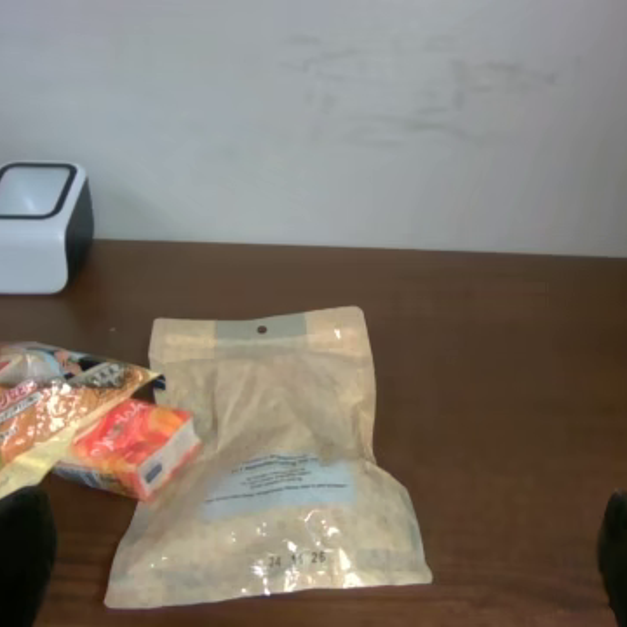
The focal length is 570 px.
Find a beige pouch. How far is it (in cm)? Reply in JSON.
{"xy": [281, 516], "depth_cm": 26.4}
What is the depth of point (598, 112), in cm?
57.2
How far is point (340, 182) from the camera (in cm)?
60.7
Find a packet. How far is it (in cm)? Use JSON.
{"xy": [126, 455], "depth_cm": 29.4}
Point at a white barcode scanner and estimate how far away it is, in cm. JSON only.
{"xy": [25, 241], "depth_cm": 48.5}
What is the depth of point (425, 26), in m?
0.532
